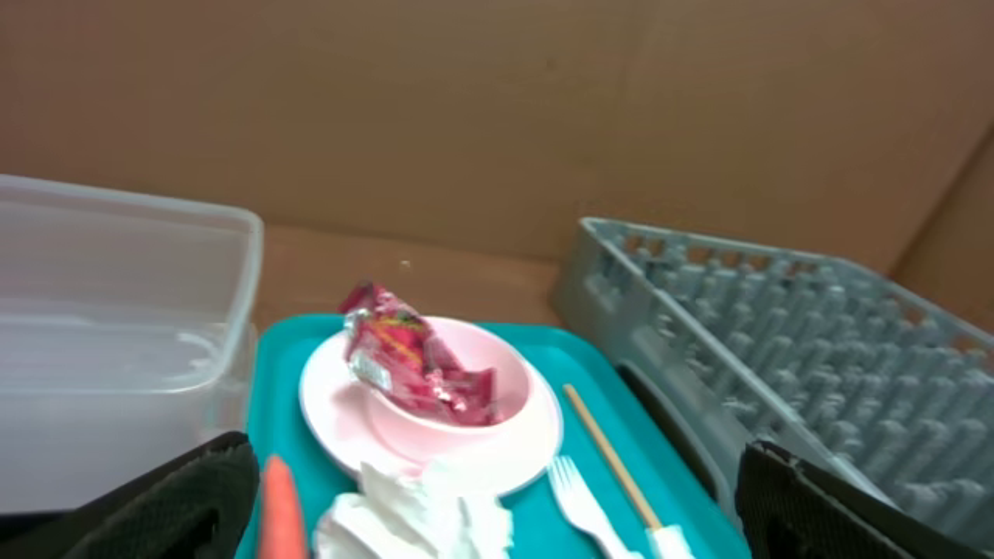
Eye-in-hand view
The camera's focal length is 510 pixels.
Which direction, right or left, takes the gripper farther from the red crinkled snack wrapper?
right

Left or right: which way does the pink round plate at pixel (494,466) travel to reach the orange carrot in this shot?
left

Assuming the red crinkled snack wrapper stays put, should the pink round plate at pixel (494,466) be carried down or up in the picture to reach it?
up

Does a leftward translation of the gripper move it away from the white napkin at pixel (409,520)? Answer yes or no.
no

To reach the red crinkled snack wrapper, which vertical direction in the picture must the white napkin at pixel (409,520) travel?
up

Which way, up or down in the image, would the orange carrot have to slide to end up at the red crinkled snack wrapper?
up

